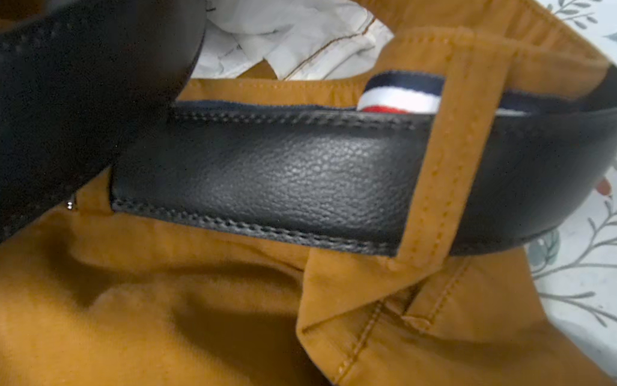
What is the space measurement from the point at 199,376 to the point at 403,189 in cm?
7.0

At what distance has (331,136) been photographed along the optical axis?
90mm

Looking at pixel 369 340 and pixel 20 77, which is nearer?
pixel 20 77

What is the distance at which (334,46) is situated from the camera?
0.646 ft

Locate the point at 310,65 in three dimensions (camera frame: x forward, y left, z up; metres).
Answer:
(0.193, -0.001, 0.053)

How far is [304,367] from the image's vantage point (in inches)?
4.49

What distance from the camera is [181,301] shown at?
12.0 centimetres

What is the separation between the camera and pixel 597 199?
167mm

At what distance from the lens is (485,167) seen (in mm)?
85

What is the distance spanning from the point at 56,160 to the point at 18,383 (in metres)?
0.067

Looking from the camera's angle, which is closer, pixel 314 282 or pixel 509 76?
pixel 509 76

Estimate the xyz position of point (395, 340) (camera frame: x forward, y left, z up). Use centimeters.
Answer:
(10.8, -2.4, -3.8)

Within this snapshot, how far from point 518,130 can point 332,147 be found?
0.038 meters

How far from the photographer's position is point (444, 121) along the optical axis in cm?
8.4

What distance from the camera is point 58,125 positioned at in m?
0.080

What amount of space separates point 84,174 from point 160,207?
0.023 m

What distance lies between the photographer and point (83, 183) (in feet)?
0.281

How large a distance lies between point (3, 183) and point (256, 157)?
49 millimetres

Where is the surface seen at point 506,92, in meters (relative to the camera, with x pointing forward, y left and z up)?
(0.089, -0.042, 0.020)

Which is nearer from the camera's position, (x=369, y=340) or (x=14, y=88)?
(x=14, y=88)
